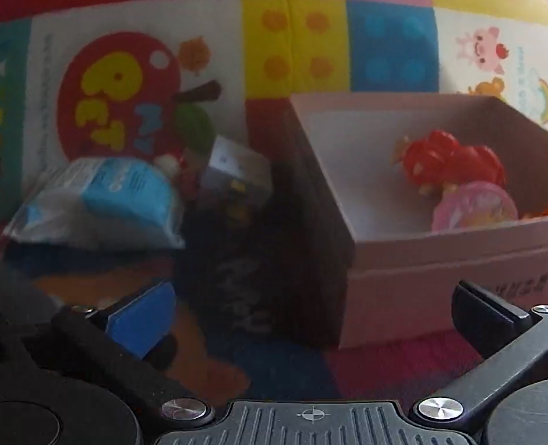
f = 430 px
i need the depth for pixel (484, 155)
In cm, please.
28.5 centimetres.

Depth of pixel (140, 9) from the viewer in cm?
33.9 centimetres.

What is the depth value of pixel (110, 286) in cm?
25.2 centimetres.

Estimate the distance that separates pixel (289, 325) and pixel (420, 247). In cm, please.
8.5 centimetres.

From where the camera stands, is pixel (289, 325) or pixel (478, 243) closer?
Pixel (478, 243).

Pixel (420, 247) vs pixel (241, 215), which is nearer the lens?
Pixel (420, 247).

